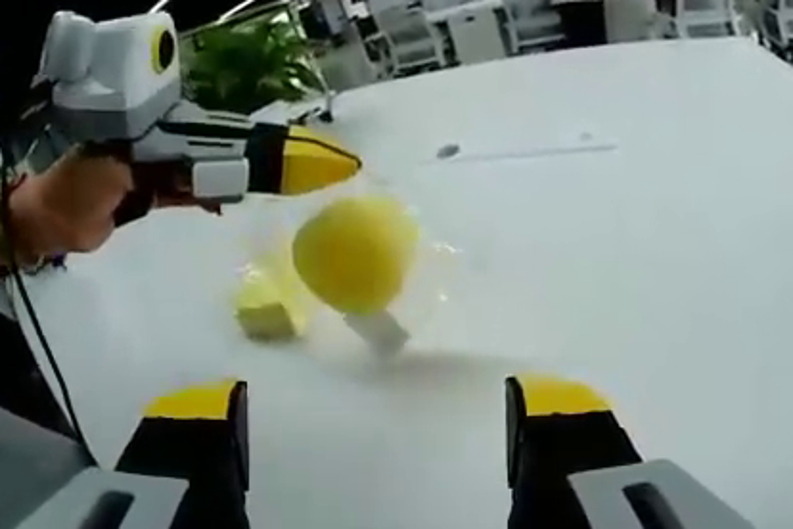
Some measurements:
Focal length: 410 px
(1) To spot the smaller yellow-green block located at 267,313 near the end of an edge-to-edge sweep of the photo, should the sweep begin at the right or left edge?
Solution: right
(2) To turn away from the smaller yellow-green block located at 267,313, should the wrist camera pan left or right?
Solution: right
